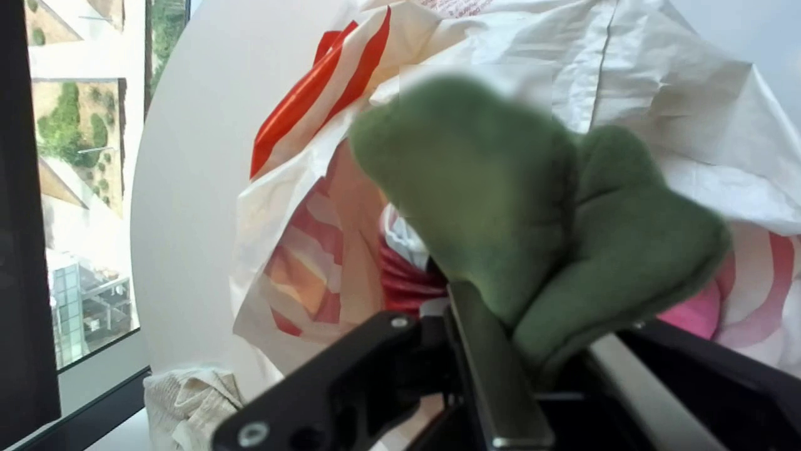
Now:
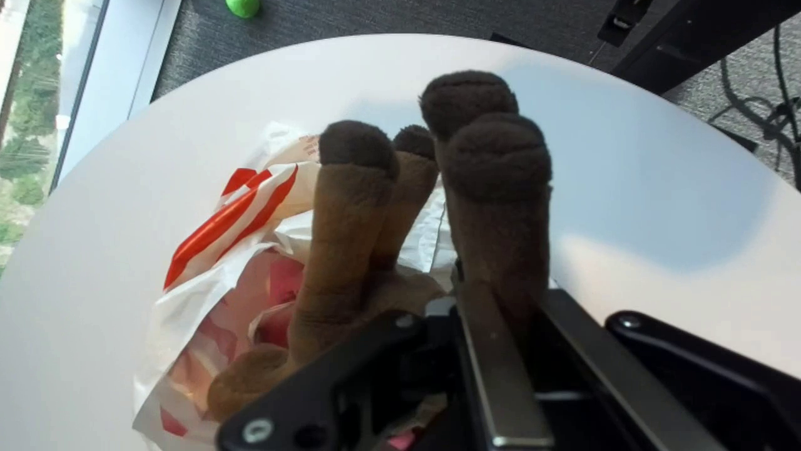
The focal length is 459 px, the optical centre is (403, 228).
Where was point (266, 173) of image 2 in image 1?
[353, 25]
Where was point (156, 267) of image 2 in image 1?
hidden
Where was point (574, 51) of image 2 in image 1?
out of view
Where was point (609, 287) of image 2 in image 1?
out of view
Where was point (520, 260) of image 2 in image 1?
moved
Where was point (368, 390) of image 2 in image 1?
on the gripper
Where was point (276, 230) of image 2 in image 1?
[371, 99]
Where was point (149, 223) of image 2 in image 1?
[247, 113]
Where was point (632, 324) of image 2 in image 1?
on the gripper
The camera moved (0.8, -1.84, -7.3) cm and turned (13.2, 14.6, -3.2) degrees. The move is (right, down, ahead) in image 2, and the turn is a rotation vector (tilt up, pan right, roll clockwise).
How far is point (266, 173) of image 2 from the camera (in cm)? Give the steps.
Match in image 1: (353, 25)
Lens distortion: small
With the camera's turn undone = (353, 25) rotated by (-13.2, -14.6, 3.2) degrees = (245, 129)
Shift in y = 129 − 173 = -44 px
Pixels from centre = 129 − 228 = -99 px
Depth = (focal length × move down − pixels from centre × move ahead) / shift = (459 × (-1.84) − (-99) × (-7.3)) / (-44) = (-844.56 − 722.7) / (-44) = -1567.26 / (-44) = 35.6 cm
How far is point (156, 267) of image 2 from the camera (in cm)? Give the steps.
Match in image 1: hidden, so can't triangulate
Estimated depth ≈ 48.1 cm
